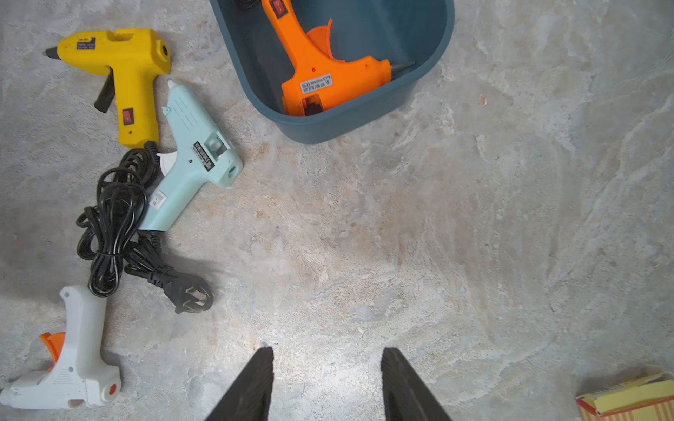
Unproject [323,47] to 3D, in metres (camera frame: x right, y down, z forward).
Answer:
(-0.003, -0.163, 0.235)

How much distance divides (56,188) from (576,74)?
1.815 feet

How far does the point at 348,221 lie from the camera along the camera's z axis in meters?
0.234

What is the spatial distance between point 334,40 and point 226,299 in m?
0.274

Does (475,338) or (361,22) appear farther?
(361,22)

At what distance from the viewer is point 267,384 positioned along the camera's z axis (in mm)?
80

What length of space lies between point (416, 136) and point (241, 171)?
0.183 metres

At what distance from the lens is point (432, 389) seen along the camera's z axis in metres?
0.215

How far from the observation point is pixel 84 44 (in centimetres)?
24.4

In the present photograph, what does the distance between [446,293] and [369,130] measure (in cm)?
16.5

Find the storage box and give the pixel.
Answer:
(329, 123)

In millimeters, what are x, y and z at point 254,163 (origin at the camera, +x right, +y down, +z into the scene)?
(-76, -58, 248)

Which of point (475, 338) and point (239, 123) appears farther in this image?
point (239, 123)

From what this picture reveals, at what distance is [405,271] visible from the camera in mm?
225

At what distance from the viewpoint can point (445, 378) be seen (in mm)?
215

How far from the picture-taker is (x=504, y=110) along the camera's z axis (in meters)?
0.230

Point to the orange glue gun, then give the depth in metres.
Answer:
(320,72), 0.216 metres

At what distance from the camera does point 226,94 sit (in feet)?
0.846

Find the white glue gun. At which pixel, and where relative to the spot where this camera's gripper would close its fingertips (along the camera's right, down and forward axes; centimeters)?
[81,346], offset (-23.5, 5.9, 13.0)
